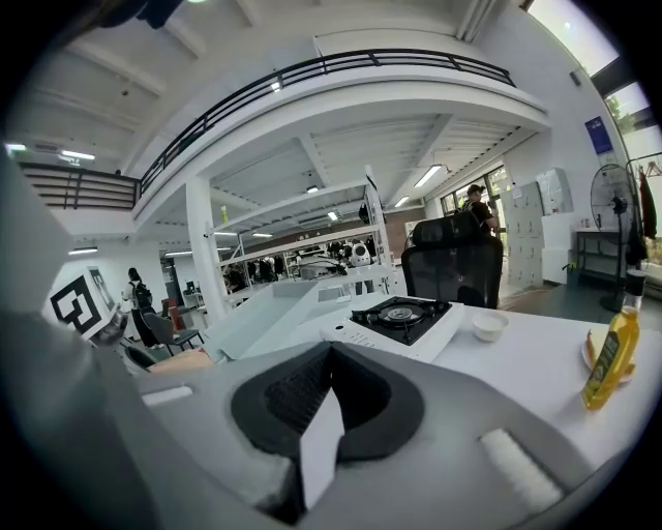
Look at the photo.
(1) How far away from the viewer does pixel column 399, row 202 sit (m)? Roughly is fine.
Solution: From where the picture was taken, pixel column 399, row 202 is about 4.3 m away.
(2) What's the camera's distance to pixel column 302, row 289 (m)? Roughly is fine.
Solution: From where the picture was taken, pixel column 302, row 289 is about 0.4 m away.
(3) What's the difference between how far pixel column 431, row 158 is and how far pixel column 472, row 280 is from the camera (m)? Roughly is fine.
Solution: Relative to the camera, pixel column 431, row 158 is deeper than pixel column 472, row 280 by 2.1 m.
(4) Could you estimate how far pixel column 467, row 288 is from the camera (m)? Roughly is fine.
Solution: From the viewpoint of this photo, pixel column 467, row 288 is 0.6 m away.
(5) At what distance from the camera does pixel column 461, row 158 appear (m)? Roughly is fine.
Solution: Pixel column 461, row 158 lies at roughly 2.6 m from the camera.
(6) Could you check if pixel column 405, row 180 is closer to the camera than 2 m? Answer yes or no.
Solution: No.
